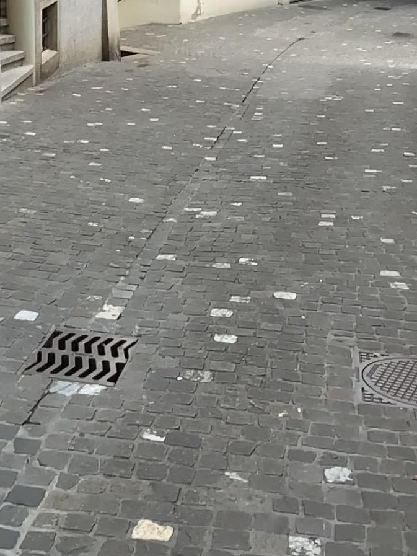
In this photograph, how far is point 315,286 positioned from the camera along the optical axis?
481 centimetres

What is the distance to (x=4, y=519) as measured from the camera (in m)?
2.80

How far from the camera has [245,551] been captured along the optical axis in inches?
108

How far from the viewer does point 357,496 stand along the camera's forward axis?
10.1 ft

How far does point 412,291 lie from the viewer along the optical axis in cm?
482

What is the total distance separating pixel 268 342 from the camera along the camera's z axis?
165 inches

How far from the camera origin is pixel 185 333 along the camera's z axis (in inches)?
167

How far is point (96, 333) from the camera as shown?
4170 mm

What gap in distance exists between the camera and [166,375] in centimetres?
382
